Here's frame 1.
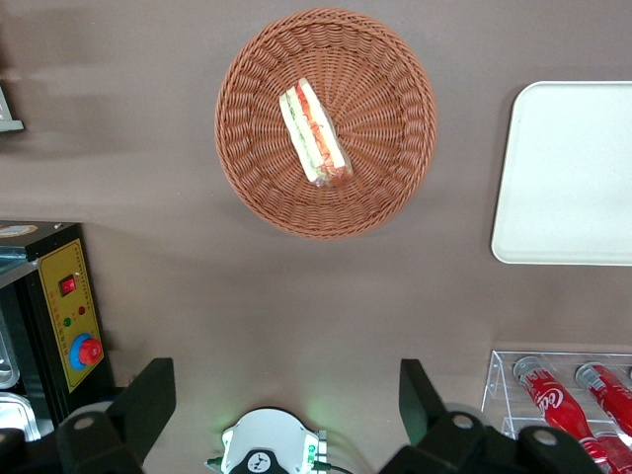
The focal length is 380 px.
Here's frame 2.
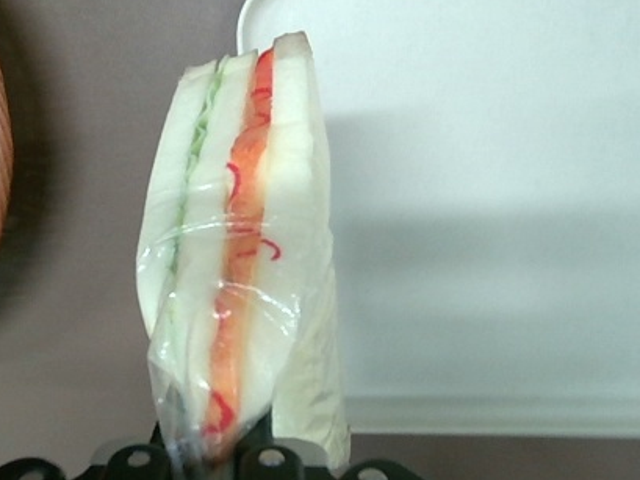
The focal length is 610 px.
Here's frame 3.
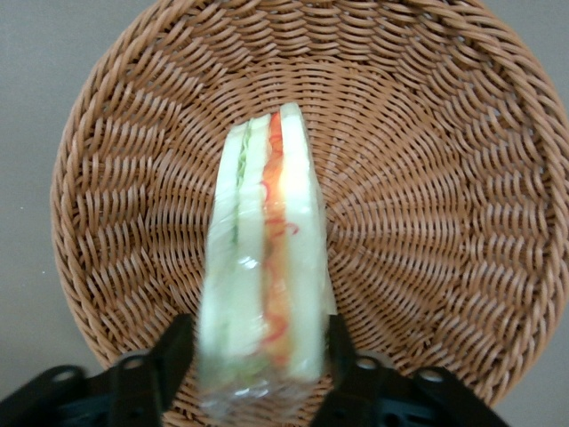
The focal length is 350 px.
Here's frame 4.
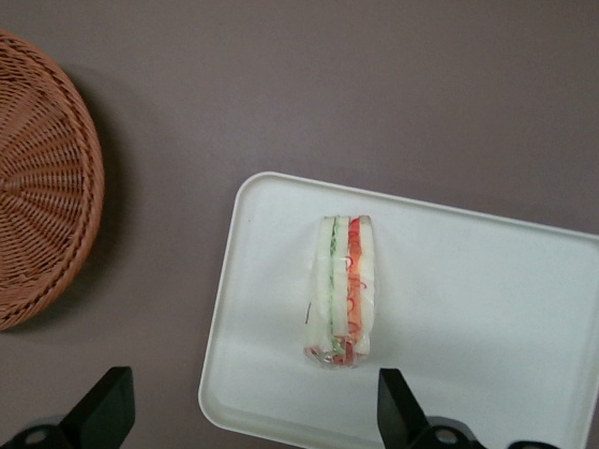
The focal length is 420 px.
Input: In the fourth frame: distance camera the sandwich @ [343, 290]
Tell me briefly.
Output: About 346 millimetres.
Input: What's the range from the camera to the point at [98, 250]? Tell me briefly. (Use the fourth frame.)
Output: Somewhere near 432 millimetres.
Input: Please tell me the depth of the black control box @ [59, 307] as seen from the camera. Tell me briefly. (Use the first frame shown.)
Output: 581 millimetres.
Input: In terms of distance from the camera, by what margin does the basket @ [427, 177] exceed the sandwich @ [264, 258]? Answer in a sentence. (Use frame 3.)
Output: My estimate is 68 millimetres.
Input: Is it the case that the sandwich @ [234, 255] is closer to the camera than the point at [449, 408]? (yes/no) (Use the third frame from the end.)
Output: Yes
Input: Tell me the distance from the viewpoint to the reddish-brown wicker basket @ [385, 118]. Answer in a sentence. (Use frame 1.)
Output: That's 531 millimetres.
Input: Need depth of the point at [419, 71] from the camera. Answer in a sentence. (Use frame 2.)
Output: That's 331 millimetres.
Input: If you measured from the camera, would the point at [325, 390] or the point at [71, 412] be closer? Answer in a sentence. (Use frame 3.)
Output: The nearer one is the point at [71, 412].
